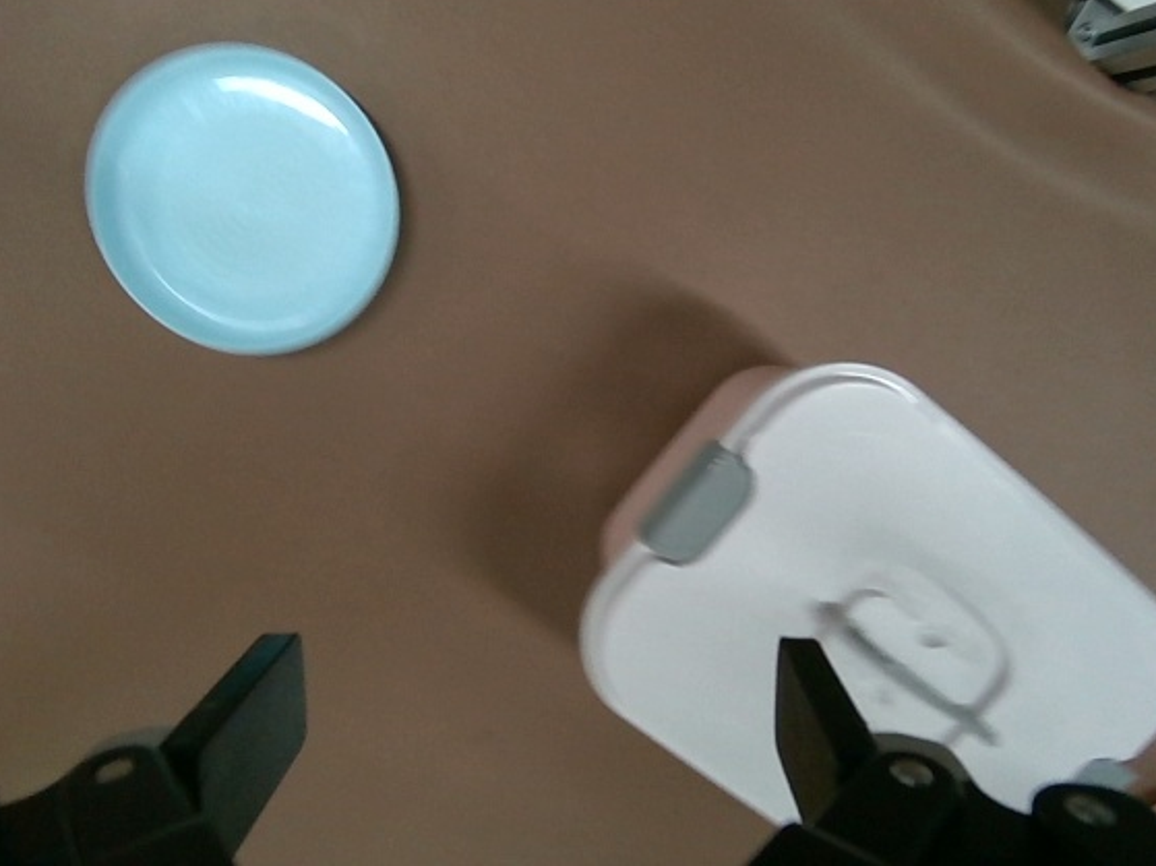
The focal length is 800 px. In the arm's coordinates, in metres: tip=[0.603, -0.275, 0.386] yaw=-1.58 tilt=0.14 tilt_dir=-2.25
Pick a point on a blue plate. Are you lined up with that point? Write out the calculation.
Blue plate: at (242, 199)
Spot straight below the gripper: (513, 373)
Offset right in the image: about -0.165 m
Offset up in the image: about 0.119 m
Image right, in the arm's axes = (cos(yaw), sin(yaw)) = (cos(-1.58), sin(-1.58)) = (-0.009, -1.000)
Image up, in the arm's axes = (-sin(yaw), cos(yaw)) = (1.000, -0.009)
Move = offset right * image right + offset up * image up = -0.165 * (-0.009, -1.000) + 0.119 * (1.000, -0.009) = (0.120, 0.164) m
Target = tip + move = (0.603, -0.275) + (0.120, 0.164) = (0.723, -0.111) m
Length of the move = sqrt(0.120^2 + 0.164^2) = 0.203 m
Lined up (within 0.02 m)? 0.203 >= 0.02, so no
